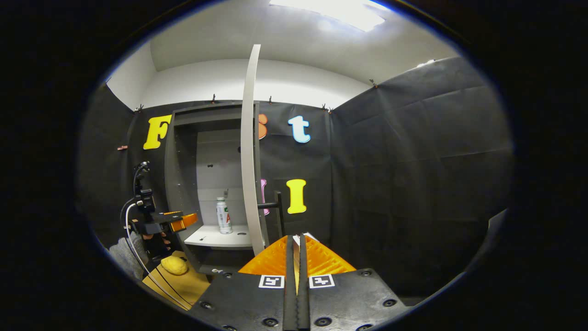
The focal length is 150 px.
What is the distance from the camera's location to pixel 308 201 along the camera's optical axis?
3.385 feet

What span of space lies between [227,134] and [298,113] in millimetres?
634

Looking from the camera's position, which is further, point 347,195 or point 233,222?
point 347,195

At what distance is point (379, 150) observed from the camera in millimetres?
755

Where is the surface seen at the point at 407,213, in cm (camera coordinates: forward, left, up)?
(56.3, -57.4, -25.7)

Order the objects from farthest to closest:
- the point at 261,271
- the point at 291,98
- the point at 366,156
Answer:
the point at 291,98
the point at 366,156
the point at 261,271

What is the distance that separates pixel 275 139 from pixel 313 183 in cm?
44.9

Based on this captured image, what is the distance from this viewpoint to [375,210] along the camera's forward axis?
2.486 ft

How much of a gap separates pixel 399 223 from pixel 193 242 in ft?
3.19

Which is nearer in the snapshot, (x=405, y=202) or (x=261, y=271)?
(x=261, y=271)

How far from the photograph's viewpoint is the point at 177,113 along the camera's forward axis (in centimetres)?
39.0

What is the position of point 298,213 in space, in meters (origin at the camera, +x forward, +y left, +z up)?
(0.998, -0.020, -0.359)

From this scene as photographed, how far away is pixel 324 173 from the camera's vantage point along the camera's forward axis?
1093mm

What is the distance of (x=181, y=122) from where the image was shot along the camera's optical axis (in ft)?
1.33

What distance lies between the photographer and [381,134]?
2.425 ft

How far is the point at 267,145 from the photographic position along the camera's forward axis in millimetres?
976

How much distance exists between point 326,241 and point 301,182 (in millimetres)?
598

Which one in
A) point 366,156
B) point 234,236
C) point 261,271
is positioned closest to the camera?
point 261,271

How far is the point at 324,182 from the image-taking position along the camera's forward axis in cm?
108.5

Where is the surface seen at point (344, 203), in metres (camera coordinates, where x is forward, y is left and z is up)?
(1.004, -0.355, -0.289)

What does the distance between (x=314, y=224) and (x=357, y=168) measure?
561 mm

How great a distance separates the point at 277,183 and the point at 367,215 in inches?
25.06
